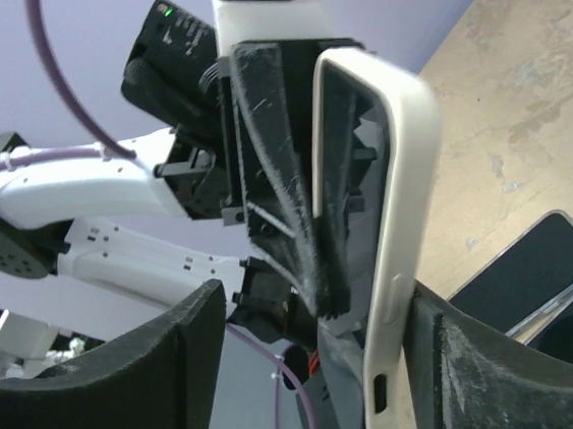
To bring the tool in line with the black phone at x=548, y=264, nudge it right.
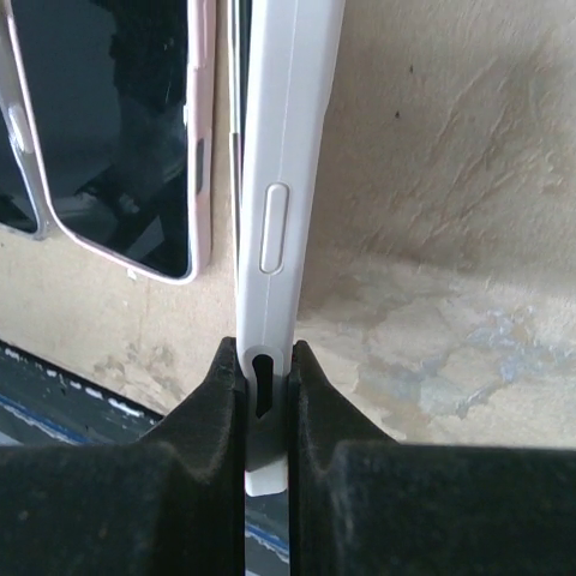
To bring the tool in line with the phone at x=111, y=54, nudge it left.
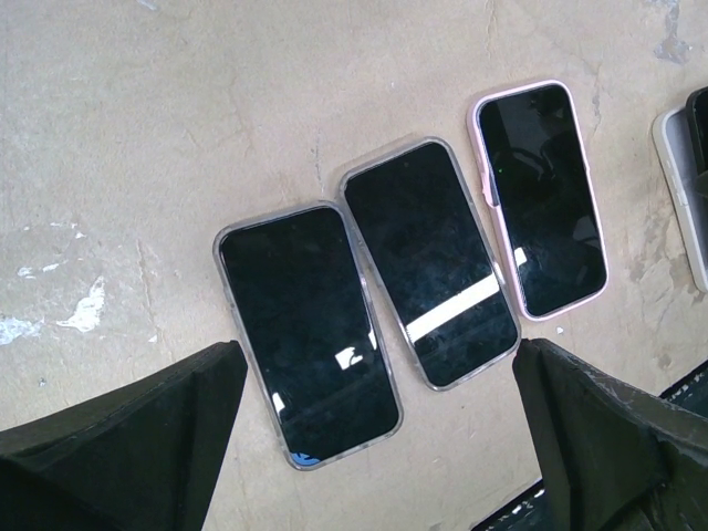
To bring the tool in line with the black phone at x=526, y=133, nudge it right.
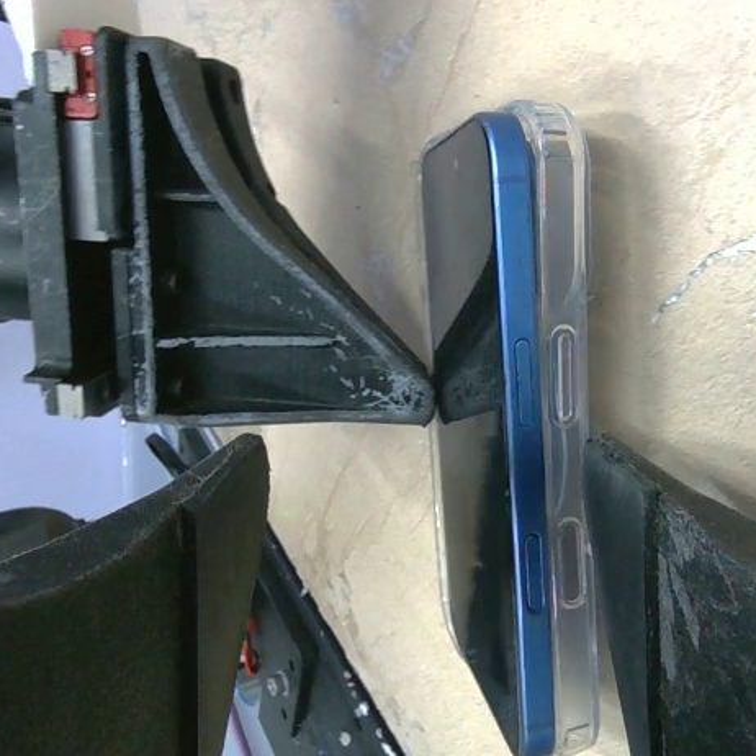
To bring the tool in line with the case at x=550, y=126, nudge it right.
